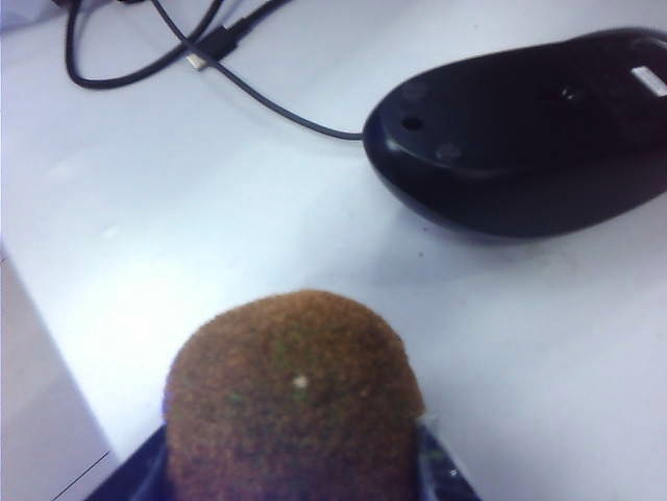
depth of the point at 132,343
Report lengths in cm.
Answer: The point at 132,343 sits about 17.4 cm away.
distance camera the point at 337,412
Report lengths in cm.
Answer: Somewhere near 8.3 cm.
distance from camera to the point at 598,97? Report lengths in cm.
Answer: It's roughly 13.1 cm from the lens.
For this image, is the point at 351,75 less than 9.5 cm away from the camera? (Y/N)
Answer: N
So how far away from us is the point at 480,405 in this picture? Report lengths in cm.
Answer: Its depth is about 13.7 cm.
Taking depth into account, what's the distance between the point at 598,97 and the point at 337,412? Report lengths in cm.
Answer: About 11.1 cm, straight-line.
